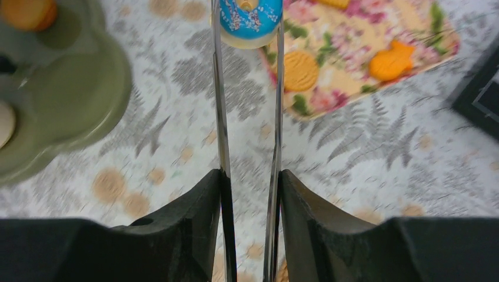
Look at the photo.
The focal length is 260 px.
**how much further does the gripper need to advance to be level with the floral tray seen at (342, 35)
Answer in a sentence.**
Along the tool axis, the floral tray seen at (342, 35) sits beyond the tool tip by 21.3 cm.

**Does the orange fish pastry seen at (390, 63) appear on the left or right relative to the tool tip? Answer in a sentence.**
To bring the tool in line with the orange fish pastry seen at (390, 63), nudge it right.

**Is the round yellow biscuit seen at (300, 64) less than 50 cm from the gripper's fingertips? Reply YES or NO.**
YES

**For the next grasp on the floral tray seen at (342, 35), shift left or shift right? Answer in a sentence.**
The side of the gripper that the floral tray seen at (342, 35) is on is the right.

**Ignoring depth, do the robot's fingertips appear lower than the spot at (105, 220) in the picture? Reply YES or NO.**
NO.

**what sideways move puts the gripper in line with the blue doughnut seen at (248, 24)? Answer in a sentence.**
Taken left-right from the claw, the blue doughnut seen at (248, 24) is located 0.2 cm left.

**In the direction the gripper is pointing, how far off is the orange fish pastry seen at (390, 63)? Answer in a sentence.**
Along the tool axis, the orange fish pastry seen at (390, 63) sits beyond the tool tip by 16.5 cm.

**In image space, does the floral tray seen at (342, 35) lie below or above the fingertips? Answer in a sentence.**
The floral tray seen at (342, 35) appears above the fingertips in the photo.

